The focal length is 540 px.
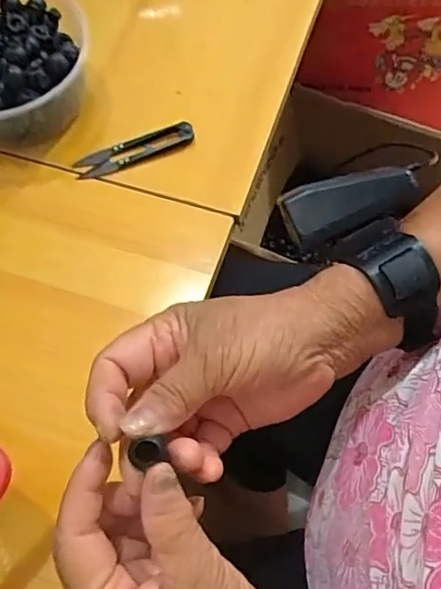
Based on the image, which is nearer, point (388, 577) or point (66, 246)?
point (388, 577)

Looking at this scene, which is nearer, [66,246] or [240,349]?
[240,349]

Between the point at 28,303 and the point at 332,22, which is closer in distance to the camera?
the point at 28,303

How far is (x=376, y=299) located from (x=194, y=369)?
100 millimetres

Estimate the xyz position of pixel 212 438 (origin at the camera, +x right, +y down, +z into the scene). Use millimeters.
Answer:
(-4, 78, 287)

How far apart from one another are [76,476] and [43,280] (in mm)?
228

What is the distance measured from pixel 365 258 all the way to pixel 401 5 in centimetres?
66.7

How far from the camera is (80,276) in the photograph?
442 mm

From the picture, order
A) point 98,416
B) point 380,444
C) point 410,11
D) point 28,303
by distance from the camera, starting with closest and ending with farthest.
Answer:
point 98,416 → point 380,444 → point 28,303 → point 410,11

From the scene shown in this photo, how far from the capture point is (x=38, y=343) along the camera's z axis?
1.373 ft

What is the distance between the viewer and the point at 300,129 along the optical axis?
0.90 meters

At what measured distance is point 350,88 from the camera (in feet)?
3.06

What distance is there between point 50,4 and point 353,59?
1.752 feet

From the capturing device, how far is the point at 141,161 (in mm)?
485

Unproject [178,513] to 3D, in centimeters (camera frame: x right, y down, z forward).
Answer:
(-1.9, 10.0, 23.8)

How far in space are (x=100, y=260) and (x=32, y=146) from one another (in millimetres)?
120

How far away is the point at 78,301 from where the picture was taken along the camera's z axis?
43.2 cm

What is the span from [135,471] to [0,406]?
0.19m

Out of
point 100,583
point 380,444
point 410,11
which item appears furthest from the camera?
point 410,11

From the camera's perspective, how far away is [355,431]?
1.064 ft

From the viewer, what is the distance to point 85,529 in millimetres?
235

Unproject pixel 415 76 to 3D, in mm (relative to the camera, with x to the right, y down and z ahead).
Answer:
(317, -343, 903)

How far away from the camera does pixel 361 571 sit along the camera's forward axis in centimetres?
26.8
